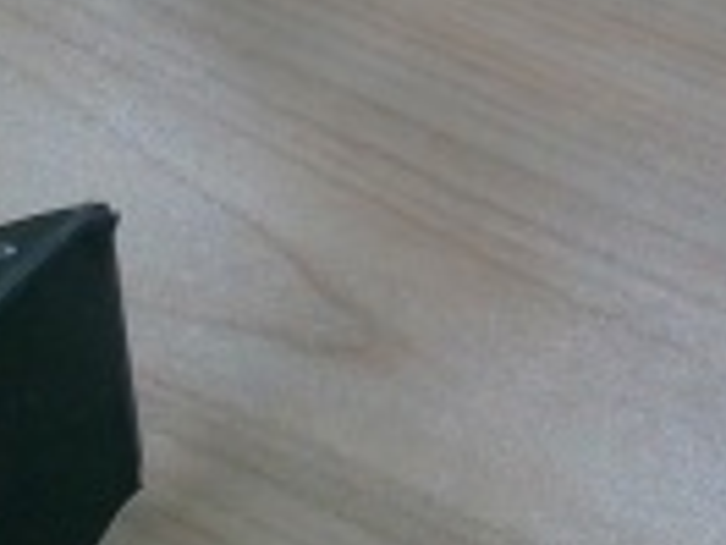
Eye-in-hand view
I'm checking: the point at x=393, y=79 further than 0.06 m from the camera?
Yes.

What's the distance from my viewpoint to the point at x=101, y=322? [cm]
Approx. 8.4 cm.

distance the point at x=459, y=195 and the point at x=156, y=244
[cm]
Approx. 2.8 cm.

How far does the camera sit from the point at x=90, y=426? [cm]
Approx. 8.4 cm.

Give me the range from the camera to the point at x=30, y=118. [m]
Approx. 0.125 m.

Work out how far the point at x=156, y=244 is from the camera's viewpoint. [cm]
Approx. 11.7 cm.

